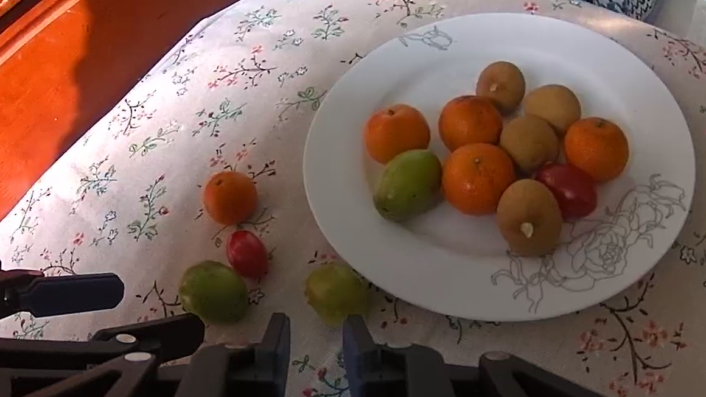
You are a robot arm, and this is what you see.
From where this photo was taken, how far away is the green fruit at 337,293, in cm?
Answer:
Its depth is about 18.5 cm.
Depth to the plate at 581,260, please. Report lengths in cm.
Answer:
15.9 cm or so.
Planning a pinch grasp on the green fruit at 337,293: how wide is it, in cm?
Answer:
My estimate is 2.7 cm.
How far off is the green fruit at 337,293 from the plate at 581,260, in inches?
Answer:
Around 4.0 in, point to point.
